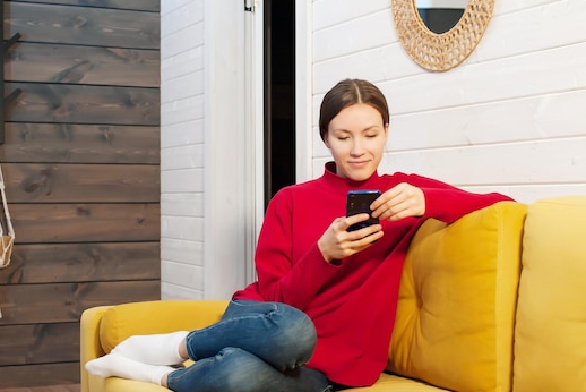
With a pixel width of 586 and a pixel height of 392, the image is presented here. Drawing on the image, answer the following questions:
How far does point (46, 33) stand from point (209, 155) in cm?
107

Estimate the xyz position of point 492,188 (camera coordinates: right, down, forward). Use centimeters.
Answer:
(53, -2, 250)

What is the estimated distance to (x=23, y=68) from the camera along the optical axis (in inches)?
172

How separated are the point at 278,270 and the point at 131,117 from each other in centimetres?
242

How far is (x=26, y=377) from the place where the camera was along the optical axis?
4.38 m

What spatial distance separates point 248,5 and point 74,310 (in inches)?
65.2

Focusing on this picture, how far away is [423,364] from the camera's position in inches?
87.2

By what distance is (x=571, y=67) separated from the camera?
2.25 meters

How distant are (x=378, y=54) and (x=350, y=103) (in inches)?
28.8

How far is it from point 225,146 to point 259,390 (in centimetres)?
217

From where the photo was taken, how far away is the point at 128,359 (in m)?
2.33

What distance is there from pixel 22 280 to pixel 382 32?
2.29 metres

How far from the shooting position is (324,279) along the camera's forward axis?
217 cm

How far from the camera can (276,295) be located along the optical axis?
228 centimetres

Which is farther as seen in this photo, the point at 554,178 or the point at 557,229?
the point at 554,178

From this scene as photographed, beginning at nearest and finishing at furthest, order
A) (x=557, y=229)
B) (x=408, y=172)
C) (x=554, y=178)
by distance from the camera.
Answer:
(x=557, y=229), (x=554, y=178), (x=408, y=172)

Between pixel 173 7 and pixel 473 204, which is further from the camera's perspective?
pixel 173 7

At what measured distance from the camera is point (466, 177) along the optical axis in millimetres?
2593

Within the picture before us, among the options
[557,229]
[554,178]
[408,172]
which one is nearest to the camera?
[557,229]

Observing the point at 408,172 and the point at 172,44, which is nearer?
the point at 408,172

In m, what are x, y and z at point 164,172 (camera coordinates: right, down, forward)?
(-0.63, -0.11, 4.59)

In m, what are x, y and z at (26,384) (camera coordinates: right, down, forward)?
(-1.25, 0.88, 4.38)

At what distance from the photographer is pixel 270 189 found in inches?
170
